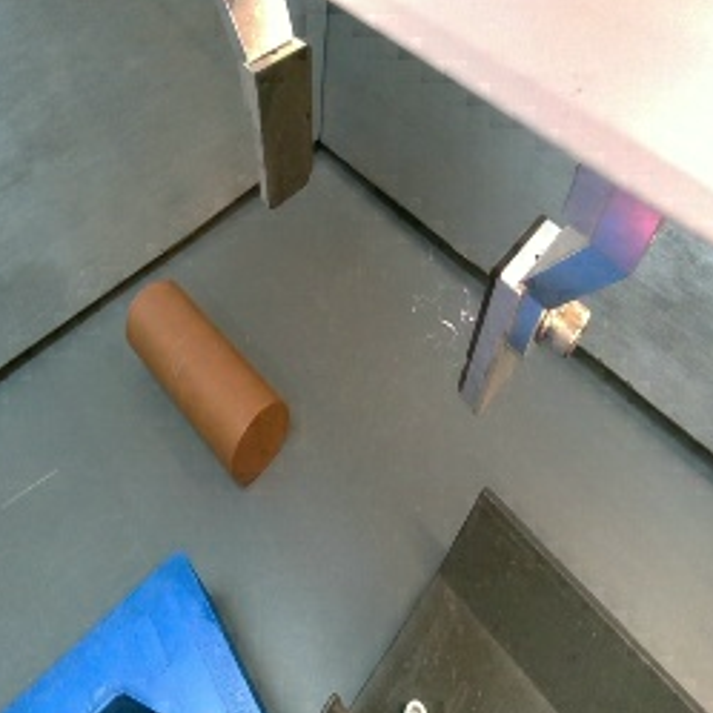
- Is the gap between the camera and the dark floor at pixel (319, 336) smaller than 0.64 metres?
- yes
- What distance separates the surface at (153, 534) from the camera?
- approximately 0.233 metres
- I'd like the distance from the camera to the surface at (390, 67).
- approximately 0.359 metres
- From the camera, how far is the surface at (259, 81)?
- approximately 0.132 metres
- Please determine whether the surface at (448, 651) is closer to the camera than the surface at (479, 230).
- yes
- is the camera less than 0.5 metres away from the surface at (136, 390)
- yes
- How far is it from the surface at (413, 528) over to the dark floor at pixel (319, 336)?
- approximately 0.113 metres
